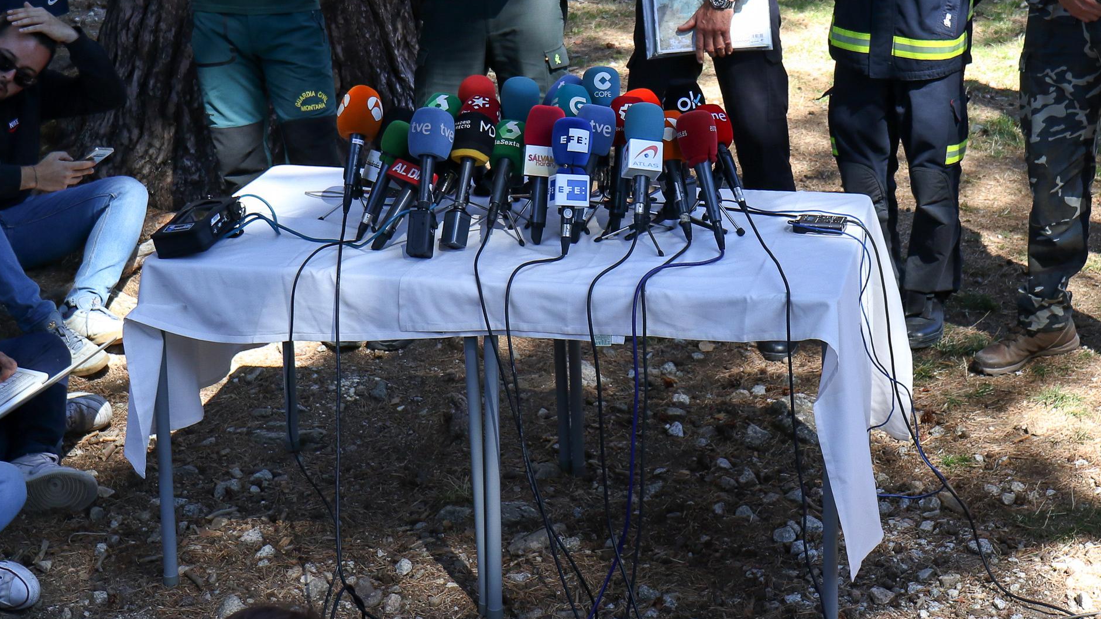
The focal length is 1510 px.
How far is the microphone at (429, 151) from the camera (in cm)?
361.5
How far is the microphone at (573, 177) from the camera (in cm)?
345.9
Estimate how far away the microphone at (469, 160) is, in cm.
368.8
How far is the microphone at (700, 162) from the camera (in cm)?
367.8
